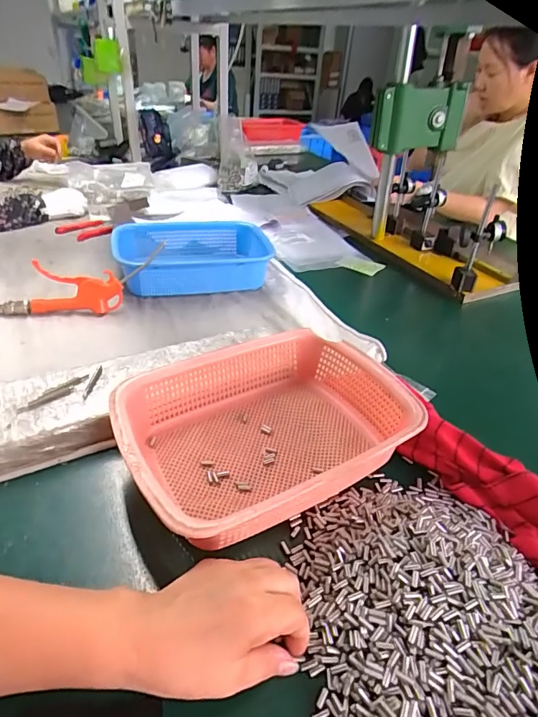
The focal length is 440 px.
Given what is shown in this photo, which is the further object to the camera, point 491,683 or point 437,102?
point 437,102

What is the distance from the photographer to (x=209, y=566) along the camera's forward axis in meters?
0.329

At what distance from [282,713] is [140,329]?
53.2cm

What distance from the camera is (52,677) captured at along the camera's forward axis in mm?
272

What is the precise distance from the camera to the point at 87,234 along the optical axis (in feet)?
3.234

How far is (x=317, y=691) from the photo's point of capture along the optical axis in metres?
0.317

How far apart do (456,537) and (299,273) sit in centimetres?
65.2

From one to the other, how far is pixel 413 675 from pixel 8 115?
221.2 cm

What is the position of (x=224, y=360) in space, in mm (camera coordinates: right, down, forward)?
(-53, 2, 534)

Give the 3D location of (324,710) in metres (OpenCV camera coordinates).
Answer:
(0.039, 0.245, 0.307)

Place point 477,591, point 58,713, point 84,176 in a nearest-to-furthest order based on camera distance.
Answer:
1. point 58,713
2. point 477,591
3. point 84,176

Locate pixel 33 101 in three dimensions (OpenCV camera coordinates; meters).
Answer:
(-1.058, -1.154, 1.983)

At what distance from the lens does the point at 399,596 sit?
351mm

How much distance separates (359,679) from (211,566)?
0.132 m

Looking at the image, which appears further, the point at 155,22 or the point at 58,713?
the point at 155,22

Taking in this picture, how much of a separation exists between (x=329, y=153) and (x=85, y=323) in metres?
1.833

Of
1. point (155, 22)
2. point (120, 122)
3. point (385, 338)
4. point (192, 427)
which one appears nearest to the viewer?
point (192, 427)

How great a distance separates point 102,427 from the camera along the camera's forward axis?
1.586 feet

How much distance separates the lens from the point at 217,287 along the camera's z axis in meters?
0.799

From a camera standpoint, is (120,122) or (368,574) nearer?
(368,574)

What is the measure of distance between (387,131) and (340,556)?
2.773 ft

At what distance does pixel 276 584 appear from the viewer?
0.321 m

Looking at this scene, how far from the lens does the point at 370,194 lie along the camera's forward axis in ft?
4.023
